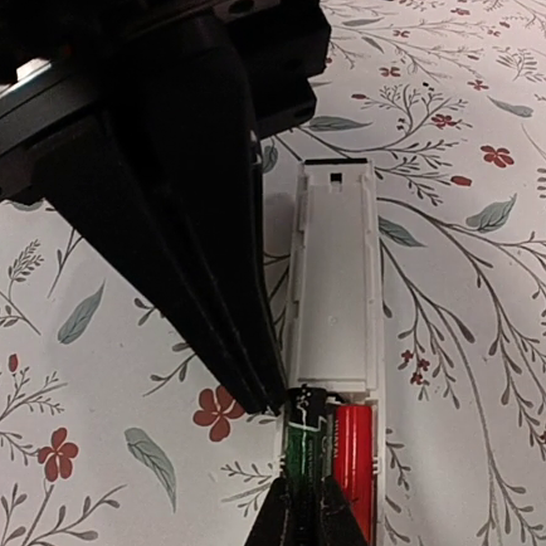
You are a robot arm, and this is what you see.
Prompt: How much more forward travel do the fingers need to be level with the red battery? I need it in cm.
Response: 0.6 centimeters.

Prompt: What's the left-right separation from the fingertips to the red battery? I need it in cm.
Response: 1.3 centimeters to the right.

